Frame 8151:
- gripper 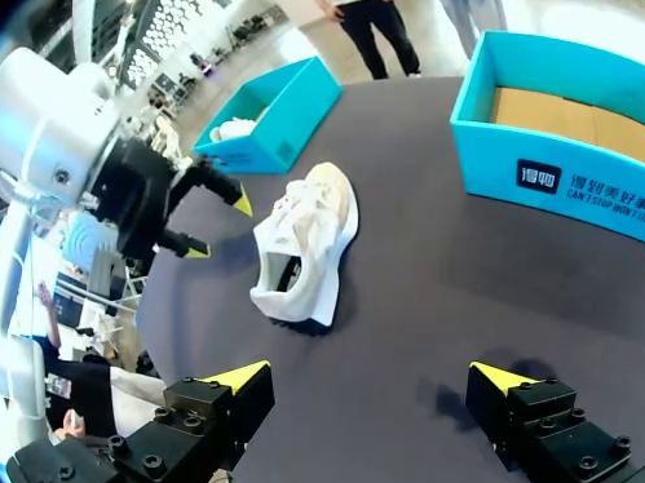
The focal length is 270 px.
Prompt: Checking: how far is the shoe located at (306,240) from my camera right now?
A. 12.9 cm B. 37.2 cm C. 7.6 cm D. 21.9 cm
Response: B.

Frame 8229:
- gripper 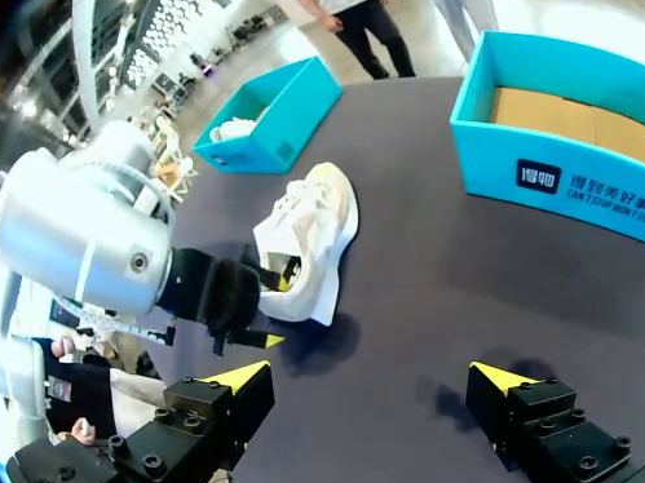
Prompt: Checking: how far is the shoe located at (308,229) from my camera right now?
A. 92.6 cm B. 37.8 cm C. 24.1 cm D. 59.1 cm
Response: B.

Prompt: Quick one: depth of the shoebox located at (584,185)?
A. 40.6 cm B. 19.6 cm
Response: B.

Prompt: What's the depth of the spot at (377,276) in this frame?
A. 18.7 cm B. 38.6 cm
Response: B.

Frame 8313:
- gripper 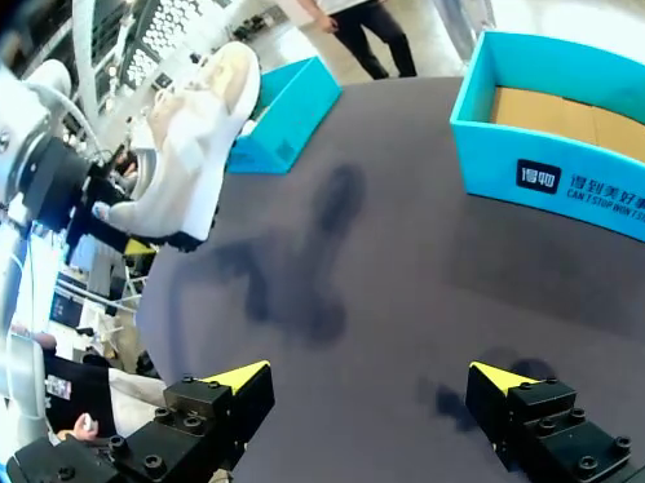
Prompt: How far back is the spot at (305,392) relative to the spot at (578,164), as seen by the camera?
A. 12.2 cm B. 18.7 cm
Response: B.

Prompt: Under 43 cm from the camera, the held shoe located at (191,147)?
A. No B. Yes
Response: B.

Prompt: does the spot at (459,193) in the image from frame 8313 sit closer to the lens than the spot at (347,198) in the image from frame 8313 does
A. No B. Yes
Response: B.

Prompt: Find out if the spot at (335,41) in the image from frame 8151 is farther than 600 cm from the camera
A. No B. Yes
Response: A.

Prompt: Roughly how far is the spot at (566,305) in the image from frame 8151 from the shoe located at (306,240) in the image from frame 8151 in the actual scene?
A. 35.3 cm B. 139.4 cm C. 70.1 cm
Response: A.

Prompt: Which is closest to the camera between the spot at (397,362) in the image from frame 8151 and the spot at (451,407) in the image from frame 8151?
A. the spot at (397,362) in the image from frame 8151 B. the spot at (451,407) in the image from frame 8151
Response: B.

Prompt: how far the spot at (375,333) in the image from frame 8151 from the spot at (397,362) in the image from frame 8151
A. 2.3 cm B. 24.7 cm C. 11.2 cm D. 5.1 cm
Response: D.

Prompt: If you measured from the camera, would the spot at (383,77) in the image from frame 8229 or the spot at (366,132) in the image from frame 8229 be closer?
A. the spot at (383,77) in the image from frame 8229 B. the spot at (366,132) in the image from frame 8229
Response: B.

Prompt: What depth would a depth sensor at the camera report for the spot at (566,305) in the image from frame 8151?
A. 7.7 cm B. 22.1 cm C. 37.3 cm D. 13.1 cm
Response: B.

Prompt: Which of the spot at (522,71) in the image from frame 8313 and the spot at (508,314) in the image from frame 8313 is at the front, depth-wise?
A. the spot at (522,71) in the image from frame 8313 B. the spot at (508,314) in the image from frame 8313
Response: B.

